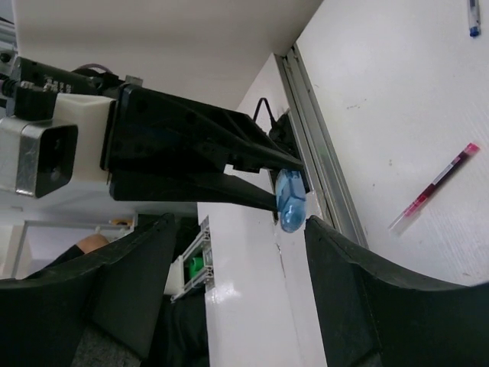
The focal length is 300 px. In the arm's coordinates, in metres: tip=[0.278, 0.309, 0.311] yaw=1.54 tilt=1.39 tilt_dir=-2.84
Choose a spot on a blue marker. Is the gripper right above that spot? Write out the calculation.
Blue marker: at (474, 14)
Going straight down, the gripper lands at: (279, 224)
Error right in the image ≈ 0.029 m
Error up in the image ≈ 0.262 m
Image right, in the arm's axes = (cos(yaw), sin(yaw)) = (cos(1.54), sin(1.54)) = (0.031, 1.000)
Image up, in the arm's axes = (-sin(yaw), cos(yaw)) = (-1.000, 0.031)
Move = error right × image right + error up × image up = 0.029 × (0.031, 1.000) + 0.262 × (-1.000, 0.031) = (-0.261, 0.037) m
New position = tip + move = (0.278, 0.309) + (-0.261, 0.037) = (0.017, 0.346) m
Distance to move = √((-0.261)² + 0.037²) = 0.264 m
Lined up (within 0.02 m)? 0.264 ≥ 0.02, so no
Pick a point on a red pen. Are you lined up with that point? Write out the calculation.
Red pen: at (408, 215)
Going straight down, the gripper lands at: (279, 224)
Error right in the image ≈ -0.097 m (measured in the arm's xy plane; from this camera angle, the point appears right of the landing spot)
Error up in the image ≈ 0.052 m
Image right, in the arm's axes = (cos(yaw), sin(yaw)) = (cos(1.54), sin(1.54)) = (0.031, 1.000)
Image up, in the arm's axes = (-sin(yaw), cos(yaw)) = (-1.000, 0.031)
Move = error right × image right + error up × image up = -0.097 × (0.031, 1.000) + 0.052 × (-1.000, 0.031) = (-0.055, -0.095) m
New position = tip + move = (0.278, 0.309) + (-0.055, -0.095) = (0.223, 0.214) m
Distance to move = √((-0.055)² + (-0.095)²) = 0.110 m
Lined up (within 0.02 m)? 0.110 ≥ 0.02, so no
